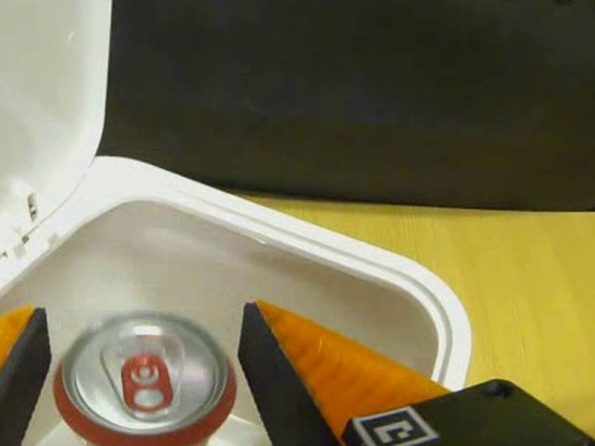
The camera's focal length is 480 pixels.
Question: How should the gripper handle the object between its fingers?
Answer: It should grip the object gently but firmly by its sides and keep it upright, so as not to dent or spill it.

Question: I'm trying to tell which is farther from the camera, the point at (423, 139) or the point at (339, 268).
Answer: the point at (423, 139)

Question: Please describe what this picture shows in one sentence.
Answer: A gripper with orange and black fingers is positioned around a drink can over an open white plastic container on a wooden surface, with a dark area behind it.

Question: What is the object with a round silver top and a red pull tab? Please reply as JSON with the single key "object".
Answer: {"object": "drink can"}

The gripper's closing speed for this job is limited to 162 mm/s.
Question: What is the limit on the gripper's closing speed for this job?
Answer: The gripper's closing speed is limited to 162 mm/s.

Question: the depth at the white plastic desktop garbage bin @ (389, 284), in inches? Round it.
Answer: 7 inches

